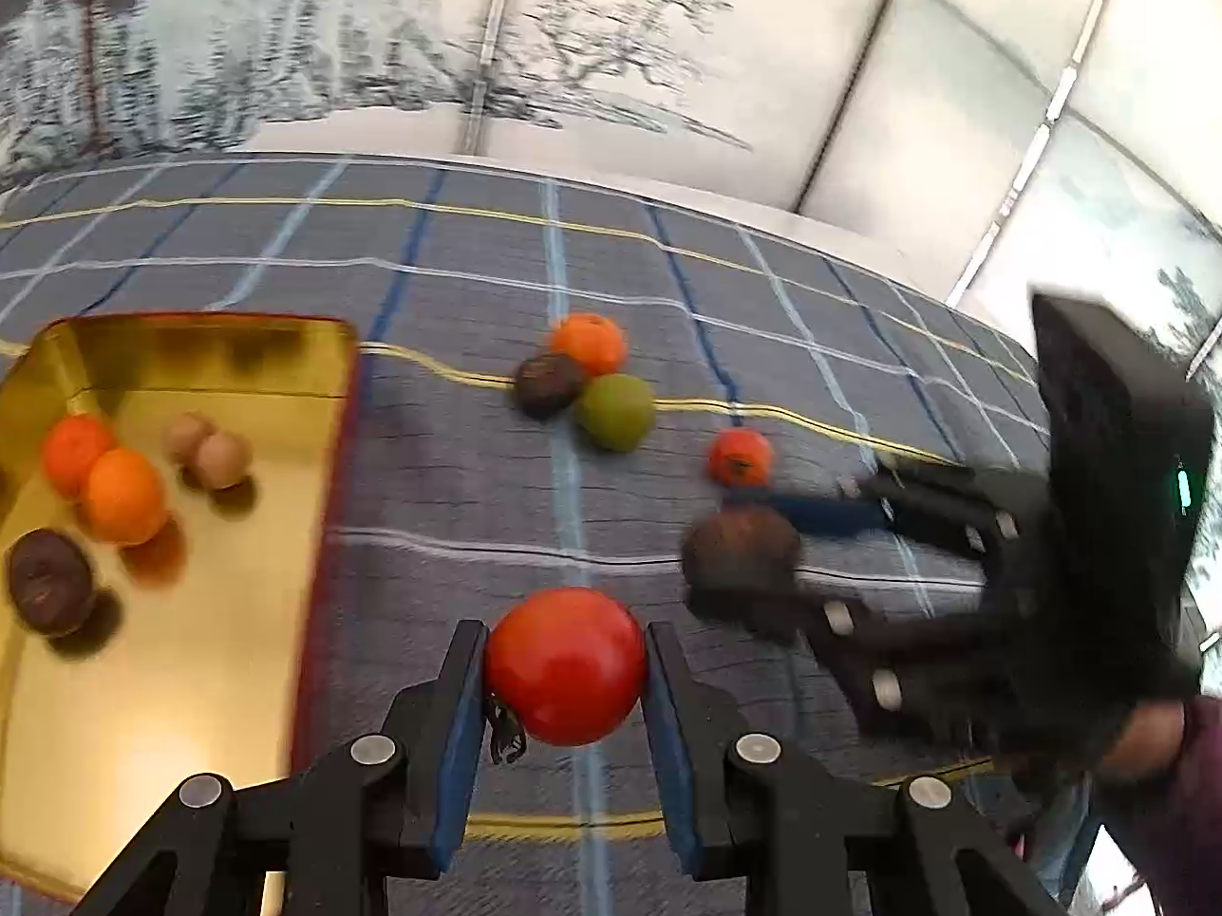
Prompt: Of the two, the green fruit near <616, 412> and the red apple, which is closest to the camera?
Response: The red apple

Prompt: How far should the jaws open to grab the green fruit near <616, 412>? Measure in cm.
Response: 3.8 cm

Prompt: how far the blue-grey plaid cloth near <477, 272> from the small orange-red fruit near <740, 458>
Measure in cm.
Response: 22.2 cm

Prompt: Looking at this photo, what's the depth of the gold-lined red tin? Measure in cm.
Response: 14.0 cm

